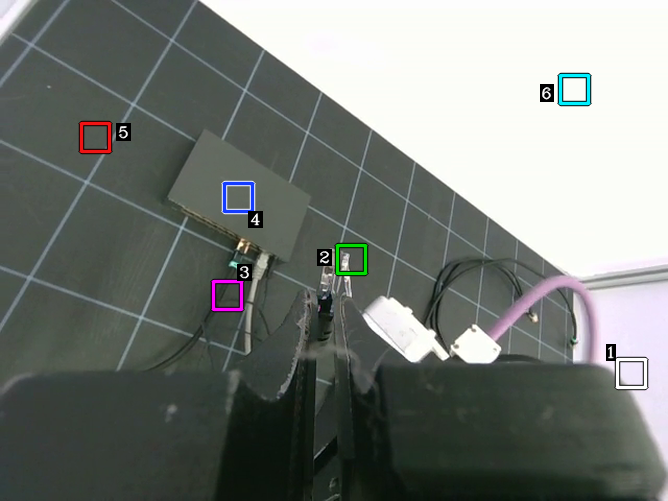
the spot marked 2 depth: 59.7 centimeters
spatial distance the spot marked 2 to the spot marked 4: 19.3 centimeters
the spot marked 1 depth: 86.0 centimeters
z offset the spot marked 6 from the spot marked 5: 11.4 centimeters
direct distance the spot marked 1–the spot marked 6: 65.0 centimeters
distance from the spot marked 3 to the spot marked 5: 21.9 centimeters
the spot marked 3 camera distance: 47.7 centimeters
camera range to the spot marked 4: 48.4 centimeters
